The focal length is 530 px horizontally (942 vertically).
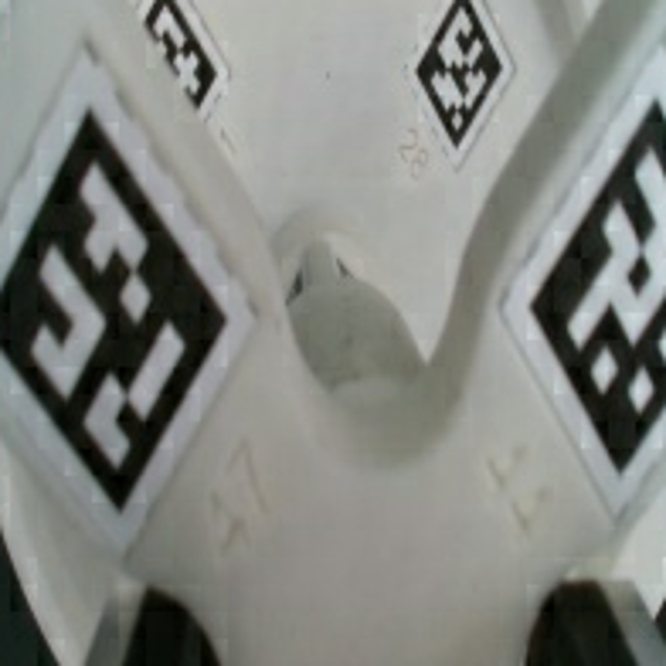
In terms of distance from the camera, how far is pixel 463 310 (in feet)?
0.200

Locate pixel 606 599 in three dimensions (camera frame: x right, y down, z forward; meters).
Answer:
(0.033, 0.018, 0.064)

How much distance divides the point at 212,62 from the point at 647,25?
133 mm

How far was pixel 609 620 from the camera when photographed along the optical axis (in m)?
0.063

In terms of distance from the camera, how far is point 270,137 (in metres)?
0.167

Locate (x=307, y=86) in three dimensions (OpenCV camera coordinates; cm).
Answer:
(-0.8, -4.3, 16.5)

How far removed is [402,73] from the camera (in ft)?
0.548

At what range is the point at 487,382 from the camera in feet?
0.185

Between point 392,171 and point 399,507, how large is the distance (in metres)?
0.120

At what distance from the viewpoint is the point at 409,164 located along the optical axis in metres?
0.172

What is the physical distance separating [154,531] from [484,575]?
37mm

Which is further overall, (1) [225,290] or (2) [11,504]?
(2) [11,504]

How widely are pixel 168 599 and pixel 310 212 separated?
116 mm

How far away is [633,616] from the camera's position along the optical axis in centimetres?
6.4

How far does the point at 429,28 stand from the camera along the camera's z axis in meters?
0.166

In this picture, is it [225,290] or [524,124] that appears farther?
[524,124]

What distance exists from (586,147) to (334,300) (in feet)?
0.206

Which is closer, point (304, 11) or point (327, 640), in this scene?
point (327, 640)

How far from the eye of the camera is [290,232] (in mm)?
171

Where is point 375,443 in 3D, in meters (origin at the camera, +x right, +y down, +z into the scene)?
(0.005, 0.007, 0.063)
